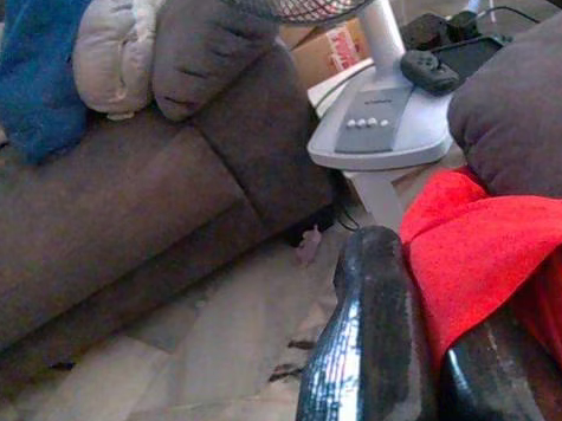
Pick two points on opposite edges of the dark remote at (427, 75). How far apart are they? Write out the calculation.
Actual span ≈ 4.7 cm
Edges: (420, 87), (438, 59)
Apparent span = sqrt((438 - 420)^2 + (87 - 59)^2) = 33 px
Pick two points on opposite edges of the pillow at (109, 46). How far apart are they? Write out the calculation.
Actual span ≈ 14.0 cm
Edges: (76, 44), (152, 49)
Apparent span = sqrt((152 - 76)^2 + (49 - 44)^2) = 76 px
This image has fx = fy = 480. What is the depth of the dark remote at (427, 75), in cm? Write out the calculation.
Depth = focal length * actual span / apparent span = 480 * 4.7 / 33 = 68.4 cm
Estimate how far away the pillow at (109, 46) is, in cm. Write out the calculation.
Depth = focal length * actual span / apparent span = 480 * 14.0 / 76 = 88.4 cm
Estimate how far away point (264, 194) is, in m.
1.047
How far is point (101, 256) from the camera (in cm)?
95.8
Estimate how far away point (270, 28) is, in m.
0.850
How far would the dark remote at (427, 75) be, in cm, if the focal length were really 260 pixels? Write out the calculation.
Depth = focal length * actual span / apparent span = 260 * 4.7 / 33 = 37.0 cm
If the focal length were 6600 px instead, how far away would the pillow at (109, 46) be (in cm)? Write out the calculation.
Depth = focal length * actual span / apparent span = 6600 * 14.0 / 76 = 1215.8 cm
